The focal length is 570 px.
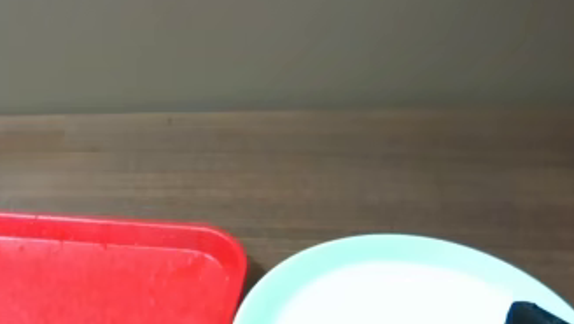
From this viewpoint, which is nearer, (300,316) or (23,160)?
(300,316)

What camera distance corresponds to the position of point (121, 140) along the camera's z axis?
23.11 inches

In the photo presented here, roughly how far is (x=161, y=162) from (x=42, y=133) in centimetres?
16.5

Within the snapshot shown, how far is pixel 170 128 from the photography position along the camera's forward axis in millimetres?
610

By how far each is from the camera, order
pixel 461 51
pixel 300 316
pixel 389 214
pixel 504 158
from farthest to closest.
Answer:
pixel 461 51 > pixel 504 158 > pixel 389 214 > pixel 300 316

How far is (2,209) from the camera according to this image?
0.475 m

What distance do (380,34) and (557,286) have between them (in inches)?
12.62

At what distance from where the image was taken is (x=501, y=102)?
64.0 centimetres

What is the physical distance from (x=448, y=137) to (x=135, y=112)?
0.343 meters

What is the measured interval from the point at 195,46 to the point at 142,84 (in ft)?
0.260

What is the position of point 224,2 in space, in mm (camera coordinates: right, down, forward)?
(-67, -171, 595)

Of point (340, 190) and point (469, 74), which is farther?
point (469, 74)

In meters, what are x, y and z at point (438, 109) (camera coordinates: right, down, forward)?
(0.162, -0.058, 0.631)

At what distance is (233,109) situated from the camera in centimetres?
65.5

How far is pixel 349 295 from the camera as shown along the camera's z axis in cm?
36.2

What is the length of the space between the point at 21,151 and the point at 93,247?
21.2cm

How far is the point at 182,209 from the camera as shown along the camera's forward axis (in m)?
0.470

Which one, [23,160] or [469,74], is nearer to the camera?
[23,160]

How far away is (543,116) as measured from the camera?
2.002 ft

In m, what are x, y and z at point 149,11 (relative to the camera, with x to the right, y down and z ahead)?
(-0.150, -0.164, 0.599)

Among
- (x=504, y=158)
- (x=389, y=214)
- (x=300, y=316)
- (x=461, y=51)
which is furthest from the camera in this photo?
(x=461, y=51)

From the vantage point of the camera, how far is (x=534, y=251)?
0.417 metres

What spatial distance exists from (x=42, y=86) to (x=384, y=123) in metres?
0.393
